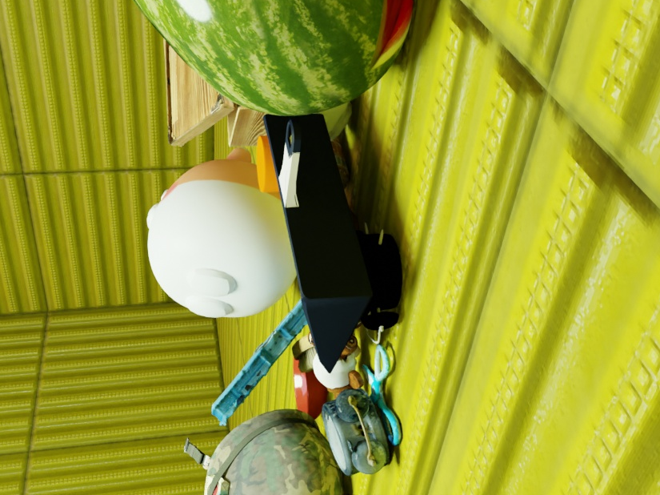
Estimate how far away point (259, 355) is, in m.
1.030
